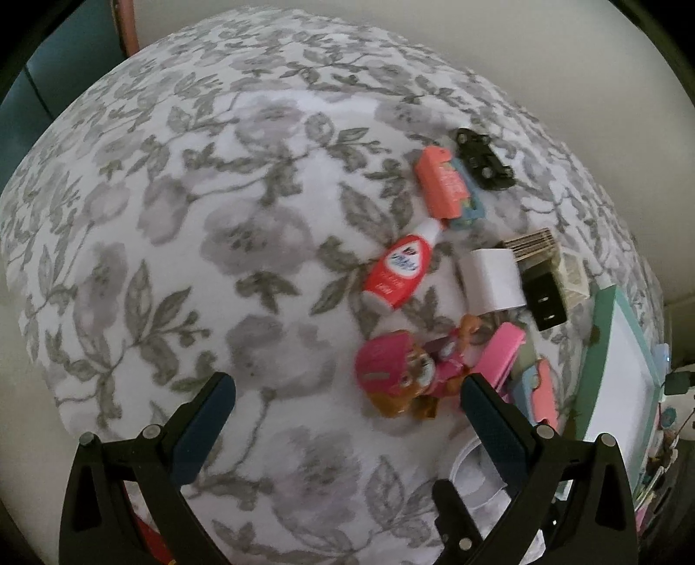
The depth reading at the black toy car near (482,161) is 19.0cm.
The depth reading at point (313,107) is 19.9cm.
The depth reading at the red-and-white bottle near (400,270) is 15.1cm.
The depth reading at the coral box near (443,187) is 17.3cm.
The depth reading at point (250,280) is 15.5cm.
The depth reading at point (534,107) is 30.1cm.
